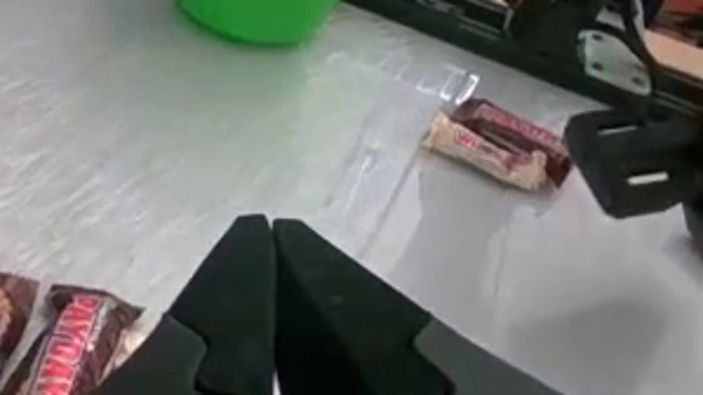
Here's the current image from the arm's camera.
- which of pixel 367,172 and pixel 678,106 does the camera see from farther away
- Pixel 678,106.
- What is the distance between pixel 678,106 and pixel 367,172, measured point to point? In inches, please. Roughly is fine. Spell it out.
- Twelve inches.
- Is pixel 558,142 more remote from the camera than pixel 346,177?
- Yes.
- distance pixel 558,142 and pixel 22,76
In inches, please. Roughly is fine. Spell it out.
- Thirteen inches.
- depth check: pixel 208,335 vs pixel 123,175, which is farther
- Pixel 123,175.
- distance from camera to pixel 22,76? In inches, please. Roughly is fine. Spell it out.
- Sixteen inches.
